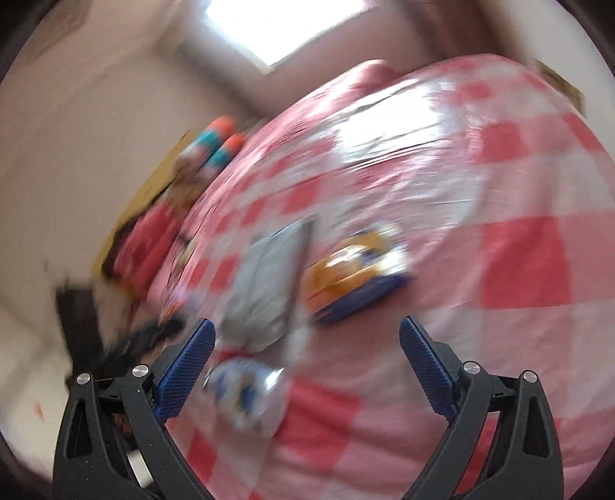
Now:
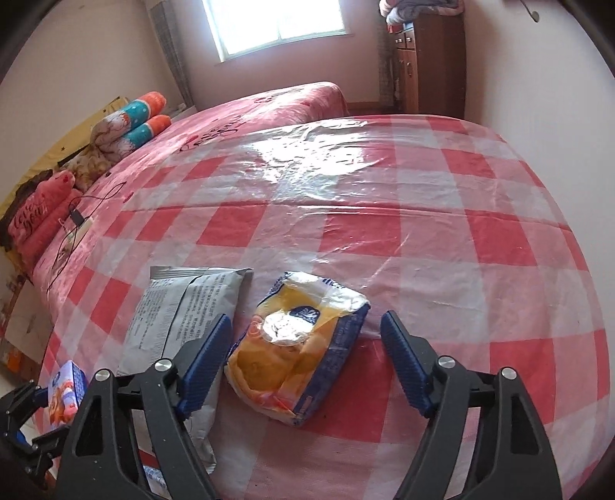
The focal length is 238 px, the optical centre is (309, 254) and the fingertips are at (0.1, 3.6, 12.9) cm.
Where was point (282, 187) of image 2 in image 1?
[335, 159]
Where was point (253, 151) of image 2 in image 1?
[314, 141]
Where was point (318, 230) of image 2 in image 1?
[357, 180]
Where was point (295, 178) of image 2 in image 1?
[344, 150]
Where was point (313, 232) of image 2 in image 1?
[353, 183]
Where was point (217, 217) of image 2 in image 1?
[294, 193]
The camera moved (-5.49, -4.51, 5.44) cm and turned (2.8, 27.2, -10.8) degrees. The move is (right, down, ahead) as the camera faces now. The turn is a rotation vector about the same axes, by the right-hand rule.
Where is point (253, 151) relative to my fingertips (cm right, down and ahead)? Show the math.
In image 1: (314, 141)
Lens distortion: too large to triangulate
Depth by eye: about 29.5 cm
Right of the camera: about -7.7 cm
Down from the camera: about -14.0 cm
Offset = (right, down, depth) - fingertips = (-7.7, -14.0, 29.5) - (0.1, 3.6, 12.9) = (-7.8, -17.6, 16.6) cm
Between the fingers? no
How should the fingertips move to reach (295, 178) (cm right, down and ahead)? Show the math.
In image 1: (344, 150)
Lens distortion: too large to triangulate
Depth by eye: about 22.7 cm
Right of the camera: about -1.4 cm
Down from the camera: about -7.5 cm
Offset = (right, down, depth) - fingertips = (-1.4, -7.5, 22.7) - (0.1, 3.6, 12.9) = (-1.5, -11.1, 9.8) cm
Between the fingers? no
